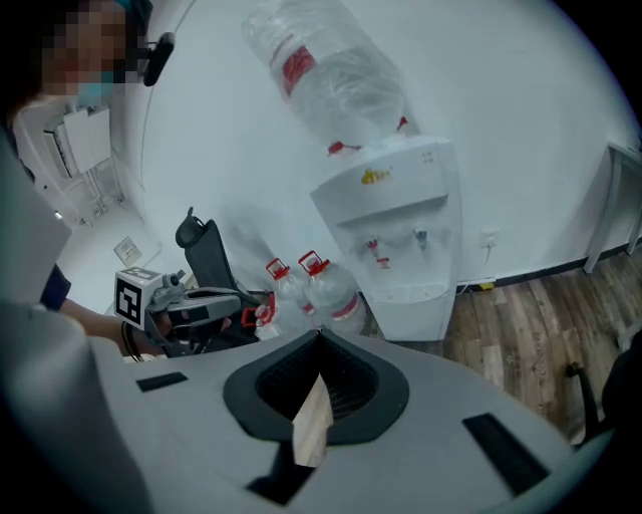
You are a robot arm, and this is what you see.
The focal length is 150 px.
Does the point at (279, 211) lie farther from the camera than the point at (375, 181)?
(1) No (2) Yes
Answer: 2
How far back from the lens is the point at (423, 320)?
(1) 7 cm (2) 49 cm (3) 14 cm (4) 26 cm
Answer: 2
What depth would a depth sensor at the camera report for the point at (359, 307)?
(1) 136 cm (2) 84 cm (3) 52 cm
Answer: 2
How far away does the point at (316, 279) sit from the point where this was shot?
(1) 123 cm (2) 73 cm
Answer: 2
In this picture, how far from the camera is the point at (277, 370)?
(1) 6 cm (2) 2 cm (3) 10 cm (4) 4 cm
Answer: 1
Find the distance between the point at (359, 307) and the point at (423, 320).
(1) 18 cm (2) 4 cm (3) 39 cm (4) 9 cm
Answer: 3
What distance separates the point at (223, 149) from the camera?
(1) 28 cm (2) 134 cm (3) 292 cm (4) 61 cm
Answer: 4
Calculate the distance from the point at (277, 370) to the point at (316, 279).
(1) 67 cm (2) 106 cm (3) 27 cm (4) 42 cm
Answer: 1
